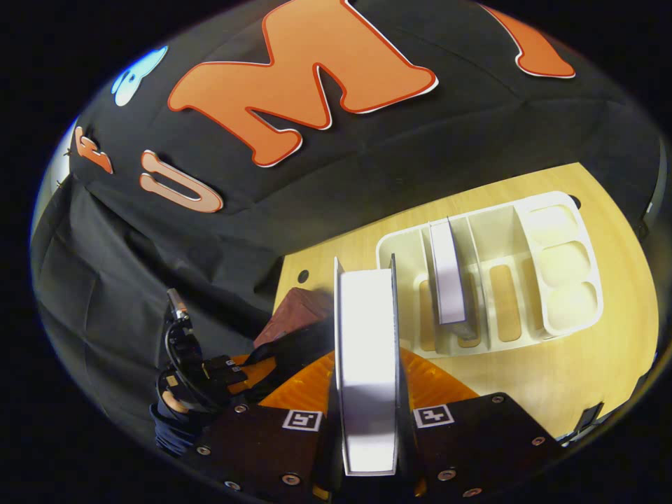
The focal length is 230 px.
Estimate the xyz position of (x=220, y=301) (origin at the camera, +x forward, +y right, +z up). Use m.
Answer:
(0.847, -0.493, -0.230)

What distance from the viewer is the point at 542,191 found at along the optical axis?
36.3 centimetres

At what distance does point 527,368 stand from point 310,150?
0.613 m

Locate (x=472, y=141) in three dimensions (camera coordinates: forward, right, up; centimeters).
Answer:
(30.1, 23.6, 22.8)

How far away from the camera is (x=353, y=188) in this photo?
0.477m

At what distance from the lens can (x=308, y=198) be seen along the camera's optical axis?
1.693ft

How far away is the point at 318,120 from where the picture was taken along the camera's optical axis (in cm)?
29.6

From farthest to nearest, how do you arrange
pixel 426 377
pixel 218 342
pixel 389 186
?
1. pixel 218 342
2. pixel 389 186
3. pixel 426 377

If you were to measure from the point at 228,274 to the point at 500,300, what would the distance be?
0.901 meters

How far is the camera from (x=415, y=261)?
437mm

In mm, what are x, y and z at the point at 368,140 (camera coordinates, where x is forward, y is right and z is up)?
(336, 50, 215)

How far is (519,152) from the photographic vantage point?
0.969ft

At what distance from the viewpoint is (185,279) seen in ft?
2.503

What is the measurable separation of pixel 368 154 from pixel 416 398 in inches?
15.86

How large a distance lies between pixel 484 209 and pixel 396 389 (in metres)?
0.317

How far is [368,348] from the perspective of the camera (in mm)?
101

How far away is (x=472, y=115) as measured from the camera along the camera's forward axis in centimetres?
24.4

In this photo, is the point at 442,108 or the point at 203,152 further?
the point at 203,152

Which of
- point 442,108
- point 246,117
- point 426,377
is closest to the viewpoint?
point 426,377

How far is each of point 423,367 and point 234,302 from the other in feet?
3.062

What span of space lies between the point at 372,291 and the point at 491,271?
40.4 cm

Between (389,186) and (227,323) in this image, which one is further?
(227,323)
